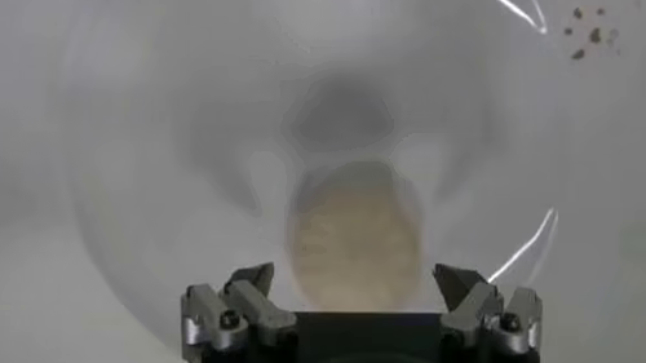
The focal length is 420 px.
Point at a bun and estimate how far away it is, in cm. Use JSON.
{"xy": [355, 234], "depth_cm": 28.5}
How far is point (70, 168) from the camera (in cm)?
26.3
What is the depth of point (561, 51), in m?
0.299
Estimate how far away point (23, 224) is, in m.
0.265
